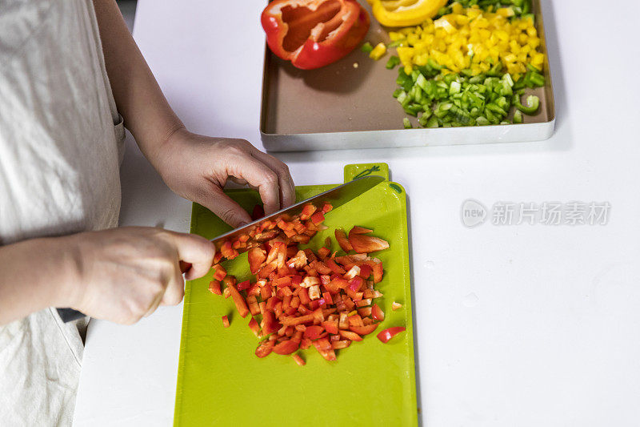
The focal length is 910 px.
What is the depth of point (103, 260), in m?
0.64
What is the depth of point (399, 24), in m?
0.92
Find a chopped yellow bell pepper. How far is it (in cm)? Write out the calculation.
Pixel: (470, 40)
Edge pixels: (391, 35), (538, 45)
Size in pixels = sqrt((538 - 391)^2 + (45 - 35)^2) = 147 px
Real size ≈ 14.4 cm
Depth = focal length * real size / size in pixels = 910 * 14.4 / 147 = 89.1 cm
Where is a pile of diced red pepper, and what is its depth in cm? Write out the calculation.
Pixel: (306, 286)
Edge pixels: (214, 267), (394, 304)
Size in pixels = sqrt((394 - 214)^2 + (304 - 267)^2) = 184 px
Real size ≈ 15.7 cm
Depth = focal length * real size / size in pixels = 910 * 15.7 / 184 = 77.6 cm
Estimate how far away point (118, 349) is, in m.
0.77
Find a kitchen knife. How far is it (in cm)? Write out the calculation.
Pixel: (294, 209)
Edge pixels: (62, 315), (383, 178)
Size in pixels = sqrt((383 - 62)^2 + (315 - 178)^2) = 349 px
Real size ≈ 29.9 cm
Depth = focal length * real size / size in pixels = 910 * 29.9 / 349 = 78.0 cm
